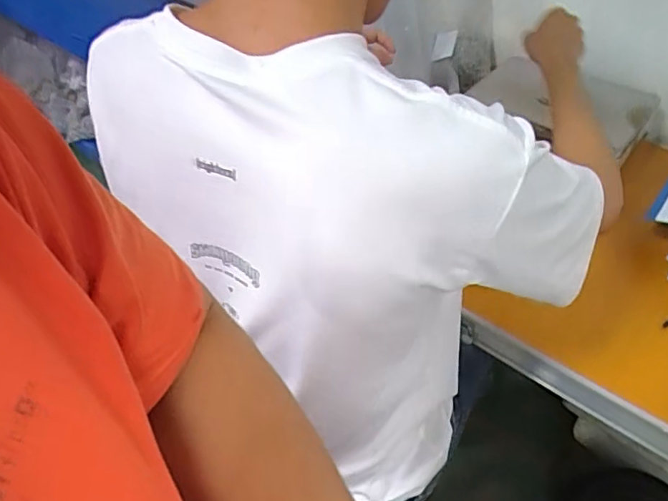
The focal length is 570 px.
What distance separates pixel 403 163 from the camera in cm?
39.2

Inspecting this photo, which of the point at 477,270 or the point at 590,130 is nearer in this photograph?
the point at 477,270

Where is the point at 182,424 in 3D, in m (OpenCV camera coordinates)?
(-0.074, 0.085, 0.280)

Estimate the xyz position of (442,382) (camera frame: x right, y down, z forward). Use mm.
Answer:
(122, 148, 628)

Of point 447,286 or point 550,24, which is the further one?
point 550,24

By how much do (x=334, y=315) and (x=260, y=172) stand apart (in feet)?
0.419

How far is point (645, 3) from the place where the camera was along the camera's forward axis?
79.6cm

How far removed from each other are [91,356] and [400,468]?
22.46 inches

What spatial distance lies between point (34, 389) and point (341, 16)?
44.2cm

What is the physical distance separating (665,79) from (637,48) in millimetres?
89

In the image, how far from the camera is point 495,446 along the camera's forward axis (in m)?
1.359

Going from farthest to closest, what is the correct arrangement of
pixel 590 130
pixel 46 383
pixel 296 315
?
pixel 590 130
pixel 296 315
pixel 46 383

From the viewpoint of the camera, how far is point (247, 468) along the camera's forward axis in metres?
0.275

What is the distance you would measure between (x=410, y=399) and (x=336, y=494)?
342 millimetres

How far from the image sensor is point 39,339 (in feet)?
0.562

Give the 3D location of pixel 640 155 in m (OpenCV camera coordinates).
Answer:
(0.561, -0.174, 1.004)

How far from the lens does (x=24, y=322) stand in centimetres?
16.9

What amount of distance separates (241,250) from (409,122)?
177 millimetres

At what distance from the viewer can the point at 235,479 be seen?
0.889ft

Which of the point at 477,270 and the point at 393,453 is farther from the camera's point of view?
the point at 393,453

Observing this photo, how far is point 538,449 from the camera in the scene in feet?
4.318

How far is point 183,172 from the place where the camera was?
18.73 inches

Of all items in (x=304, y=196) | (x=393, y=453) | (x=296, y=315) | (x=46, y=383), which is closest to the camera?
(x=46, y=383)
